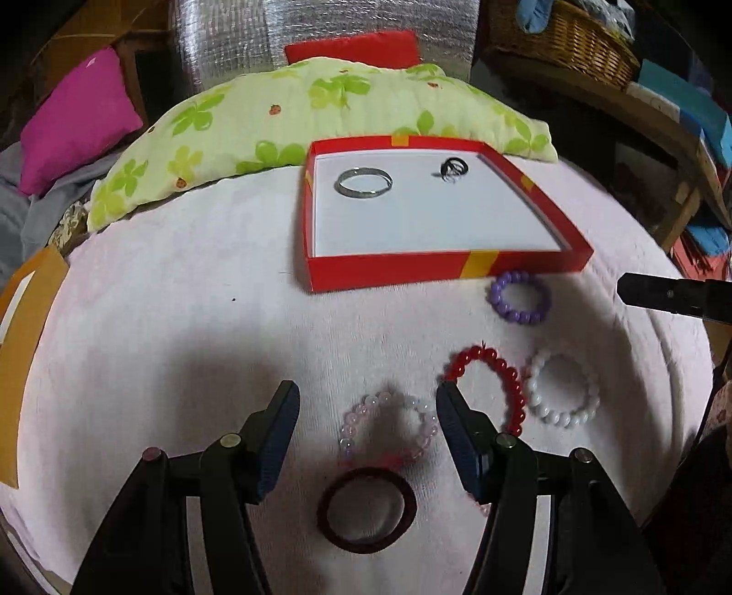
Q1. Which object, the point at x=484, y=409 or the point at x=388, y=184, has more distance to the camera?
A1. The point at x=388, y=184 is further.

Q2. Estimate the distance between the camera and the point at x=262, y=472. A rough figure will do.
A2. Its depth is about 7 centimeters.

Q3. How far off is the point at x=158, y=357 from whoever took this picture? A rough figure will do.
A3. Somewhere near 17 centimeters.

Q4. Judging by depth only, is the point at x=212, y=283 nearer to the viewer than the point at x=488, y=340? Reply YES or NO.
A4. NO

